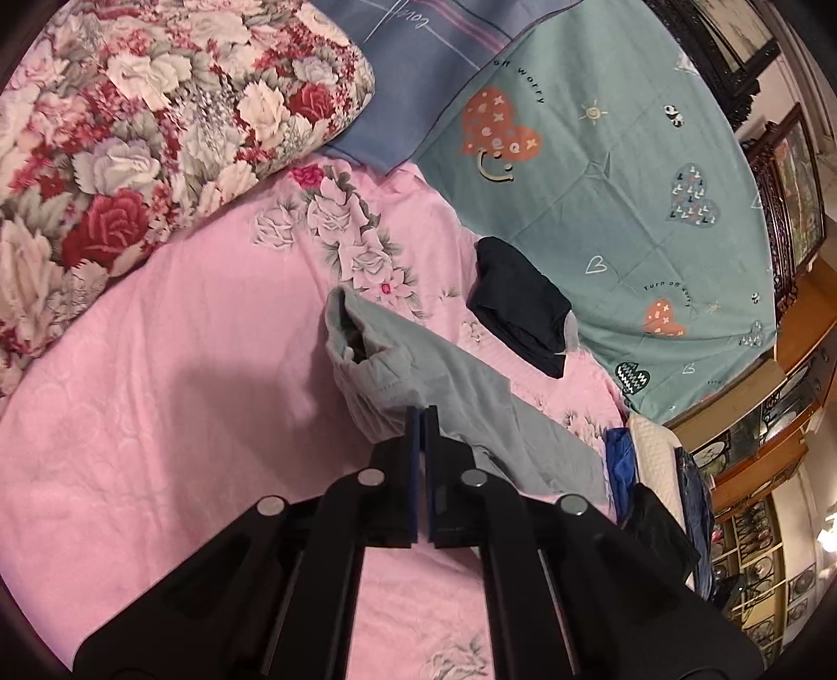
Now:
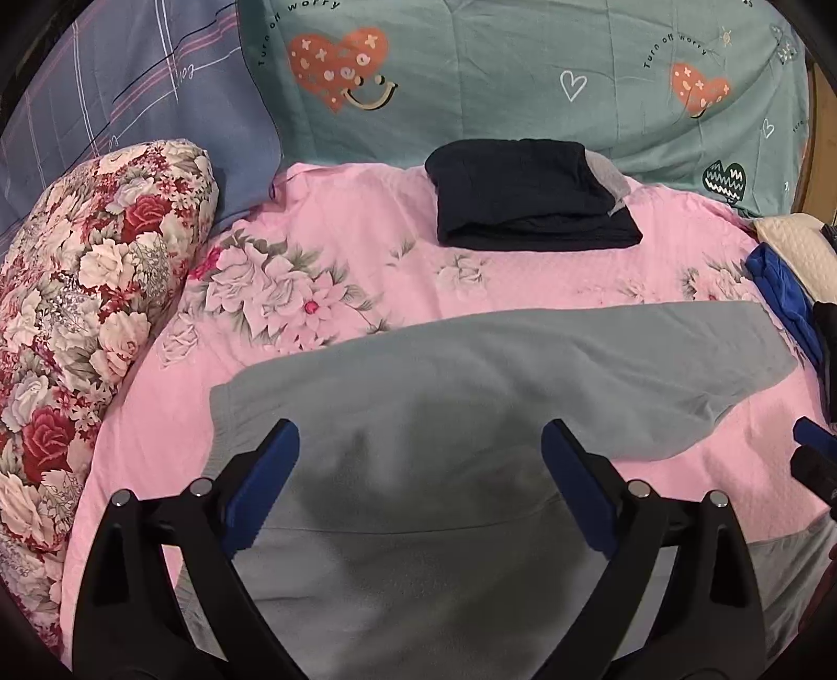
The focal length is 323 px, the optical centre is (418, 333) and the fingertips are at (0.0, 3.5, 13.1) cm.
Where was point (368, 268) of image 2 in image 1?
[428, 289]
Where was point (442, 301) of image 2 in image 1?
[459, 343]
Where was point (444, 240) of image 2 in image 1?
[471, 305]
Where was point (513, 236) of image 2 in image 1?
[503, 330]
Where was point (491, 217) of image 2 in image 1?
[505, 314]
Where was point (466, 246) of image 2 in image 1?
[479, 317]
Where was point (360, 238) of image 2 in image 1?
[426, 261]
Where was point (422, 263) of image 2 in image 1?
[457, 311]
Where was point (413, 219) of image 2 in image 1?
[462, 276]
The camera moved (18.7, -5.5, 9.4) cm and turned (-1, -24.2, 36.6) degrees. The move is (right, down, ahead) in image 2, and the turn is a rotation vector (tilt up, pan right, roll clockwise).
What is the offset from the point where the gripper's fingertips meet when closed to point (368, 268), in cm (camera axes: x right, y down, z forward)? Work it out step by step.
Match in image 1: (428, 289)
Lens distortion: small
Without the rotation = (428, 289) rotated by (1, 24.2, -36.6) degrees = (531, 237)
Parallax in x = 531 − 368 = 163 px
Pixels from centre = 531 − 418 = 113 px
Depth = (focal length × move right − pixels from centre × move ahead) / parallax = (323 × 18.7 − 113 × 9.4) / 163 = (6040.1 − 1062.2) / 163 = 4977.9 / 163 = 30.5 cm
Right of the camera ≈ -4.8 cm
Down from the camera ≈ -6.4 cm
Offset = (right, down, depth) − fingertips = (-4.8, -6.4, 30.5) − (0.0, 3.5, 13.1) = (-4.8, -9.9, 17.4) cm
Between the fingers? no
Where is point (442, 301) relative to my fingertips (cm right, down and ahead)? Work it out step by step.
Match in image 1: (459, 343)
Lens distortion: small
Without the rotation = (459, 343) rotated by (1, 24.2, -36.6) degrees = (600, 261)
Parallax in x = 600 − 442 = 158 px
Pixels from centre = 600 − 418 = 182 px
Depth = (focal length × move right − pixels from centre × move ahead) / parallax = (323 × 18.7 − 182 × 9.4) / 158 = (6040.1 − 1710.8) / 158 = 4329.3 / 158 = 27.4 cm
Right of the camera = (x − centre x) × depth / focal length = (442 − 418) × 27.4 / 323 = 2.0 cm
Down from the camera = (y − centre y) × depth / focal length = (301 − 333) × 27.4 / 323 = -2.7 cm
Offset = (right, down, depth) − fingertips = (2.0, -2.7, 27.4) − (0.0, 3.5, 13.1) = (2.0, -6.2, 14.3) cm
Between the fingers? no
